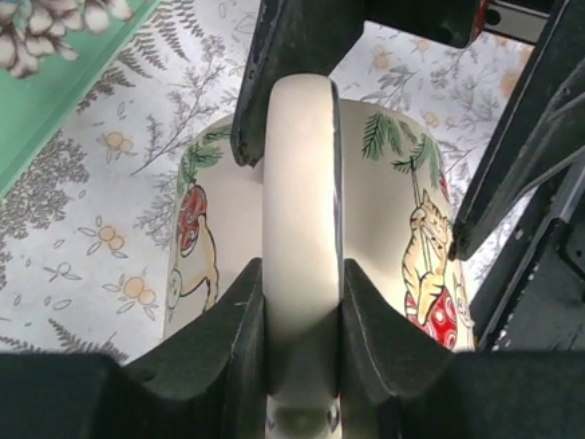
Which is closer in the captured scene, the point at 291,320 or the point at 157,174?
the point at 291,320

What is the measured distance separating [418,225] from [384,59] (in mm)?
323

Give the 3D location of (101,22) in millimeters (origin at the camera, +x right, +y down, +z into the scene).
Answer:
(-127, -131, 379)

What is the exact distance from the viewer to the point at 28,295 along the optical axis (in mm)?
335

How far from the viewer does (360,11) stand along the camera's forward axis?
189 millimetres

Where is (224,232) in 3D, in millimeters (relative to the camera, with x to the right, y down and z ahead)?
(-19, 3, 163)

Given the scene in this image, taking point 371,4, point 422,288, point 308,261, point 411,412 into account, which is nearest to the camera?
point 411,412

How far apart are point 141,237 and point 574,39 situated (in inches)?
11.58

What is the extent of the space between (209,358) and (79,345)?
28.4 cm

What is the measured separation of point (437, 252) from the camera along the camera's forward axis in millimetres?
173

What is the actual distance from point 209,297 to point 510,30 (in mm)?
126

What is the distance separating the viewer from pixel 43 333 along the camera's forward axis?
333mm

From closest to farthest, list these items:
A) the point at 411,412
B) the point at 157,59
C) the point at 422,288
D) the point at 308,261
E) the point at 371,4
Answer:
the point at 411,412
the point at 308,261
the point at 422,288
the point at 371,4
the point at 157,59

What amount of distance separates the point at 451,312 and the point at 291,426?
66mm

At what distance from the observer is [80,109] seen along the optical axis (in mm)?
367

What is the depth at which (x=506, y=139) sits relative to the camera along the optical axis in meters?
0.13

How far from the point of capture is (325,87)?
5.18 inches

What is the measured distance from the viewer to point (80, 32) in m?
0.37

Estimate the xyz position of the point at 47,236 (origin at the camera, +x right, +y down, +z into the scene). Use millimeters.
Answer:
(-144, 9, 344)

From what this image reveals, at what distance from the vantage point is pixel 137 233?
0.36 meters

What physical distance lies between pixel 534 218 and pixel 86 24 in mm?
385

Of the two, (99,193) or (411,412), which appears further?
(99,193)
